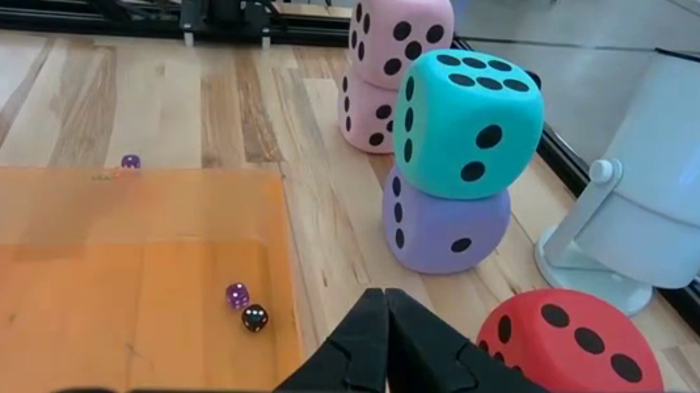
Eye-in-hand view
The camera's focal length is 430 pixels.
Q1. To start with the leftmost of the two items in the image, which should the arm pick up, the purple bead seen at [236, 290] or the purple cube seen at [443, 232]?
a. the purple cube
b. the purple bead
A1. b.

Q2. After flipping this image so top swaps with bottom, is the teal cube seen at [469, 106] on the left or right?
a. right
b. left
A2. a.

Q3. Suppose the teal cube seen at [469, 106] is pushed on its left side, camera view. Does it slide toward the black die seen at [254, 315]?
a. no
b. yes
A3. a.

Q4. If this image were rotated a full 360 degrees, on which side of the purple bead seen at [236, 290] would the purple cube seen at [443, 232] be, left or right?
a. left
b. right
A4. b.

